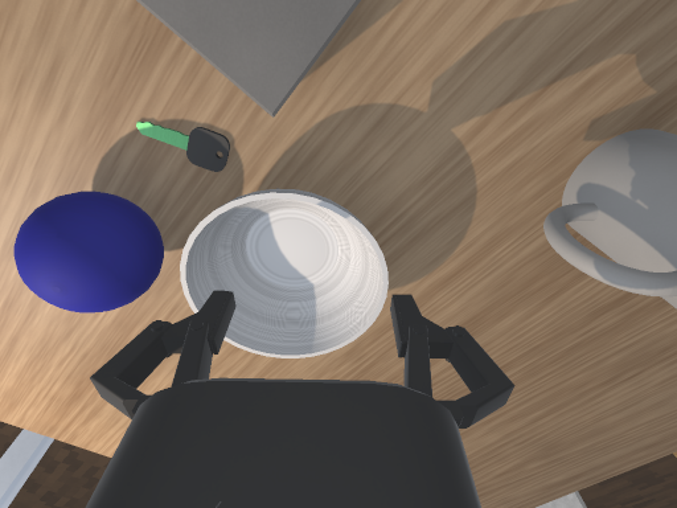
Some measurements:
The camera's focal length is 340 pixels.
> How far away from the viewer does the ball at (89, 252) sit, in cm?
16.0
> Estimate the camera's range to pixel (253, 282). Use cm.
23.3
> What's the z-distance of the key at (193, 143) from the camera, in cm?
18.9
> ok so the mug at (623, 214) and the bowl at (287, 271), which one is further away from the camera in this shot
bowl
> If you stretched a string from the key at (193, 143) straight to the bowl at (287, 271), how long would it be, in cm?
9.8
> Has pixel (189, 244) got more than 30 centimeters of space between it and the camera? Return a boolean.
false
